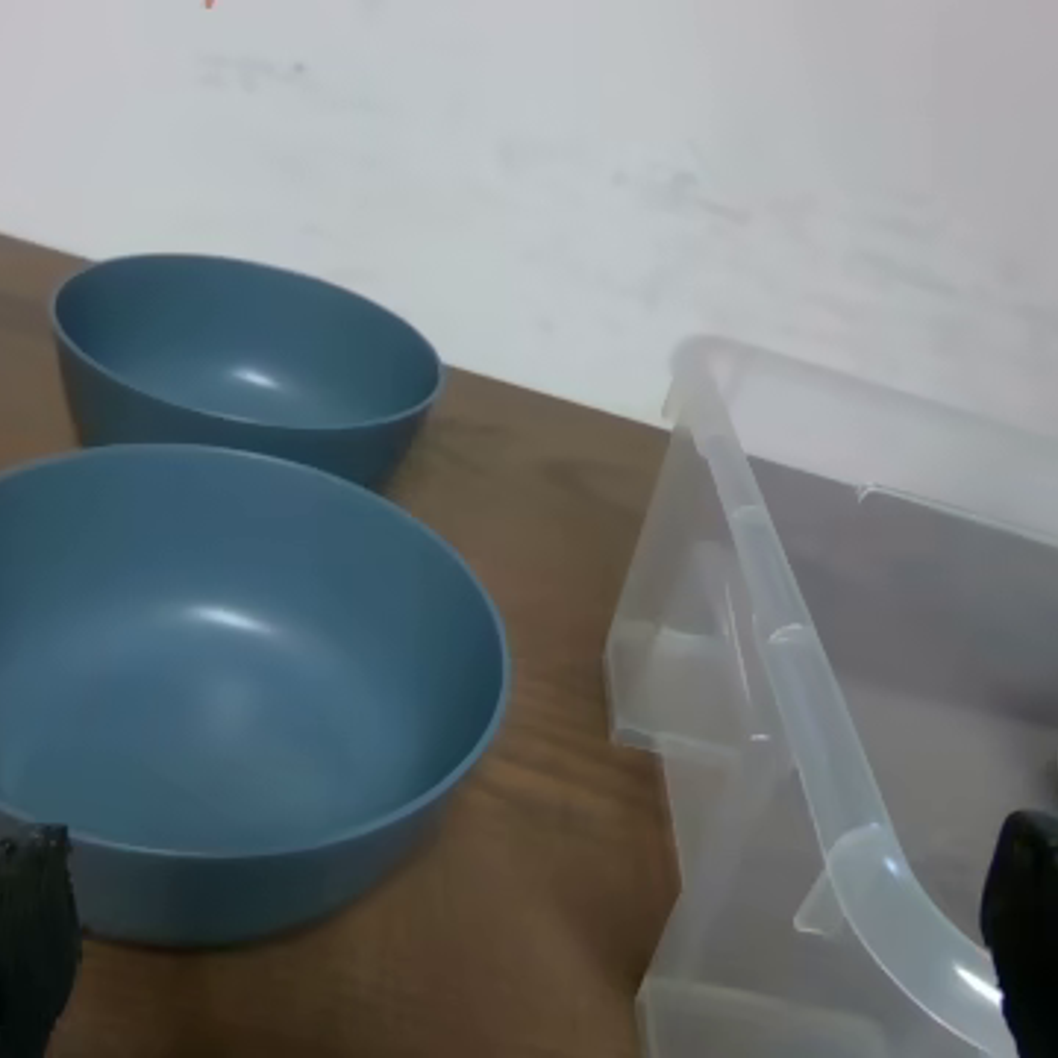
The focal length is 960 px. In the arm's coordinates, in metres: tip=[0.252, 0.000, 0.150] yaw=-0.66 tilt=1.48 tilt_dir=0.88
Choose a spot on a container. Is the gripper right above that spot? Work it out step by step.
Container: pixel (759, 636)
Spot straight below the gripper: below the image
Gap right in the image ≈ 0.067 m
Gap up in the image ≈ 0.103 m
Image right, in the arm's axes = (cos(yaw), sin(yaw)) = (cos(-0.66), sin(-0.66)) = (0.790, -0.613)
Image up, in the arm's axes = (-sin(yaw), cos(yaw)) = (0.613, 0.790)
Move = gap right * image right + gap up * image up = 0.067 * (0.790, -0.613) + 0.103 * (0.613, 0.790) = (0.116, 0.040) m
Goal = tip + move = (0.252, 0.000) + (0.116, 0.040) = (0.368, 0.040) m
Distance to move = sqrt(0.116^2 + 0.040^2) = 0.123 m
Lined up (within 0.02 m)? 0.123 >= 0.02, so no
